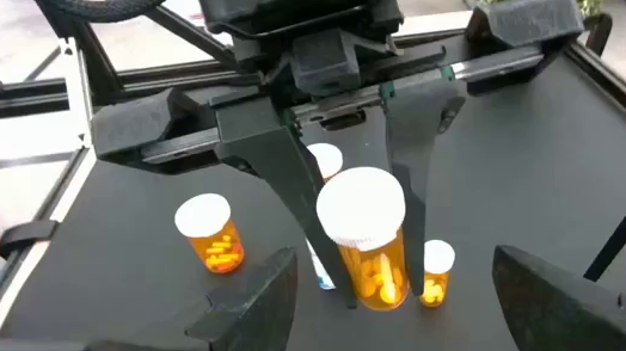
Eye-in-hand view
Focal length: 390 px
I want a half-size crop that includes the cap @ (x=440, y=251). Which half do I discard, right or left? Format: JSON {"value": "left"}
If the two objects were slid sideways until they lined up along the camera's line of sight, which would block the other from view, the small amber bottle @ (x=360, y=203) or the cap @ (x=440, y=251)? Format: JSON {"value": "the small amber bottle"}
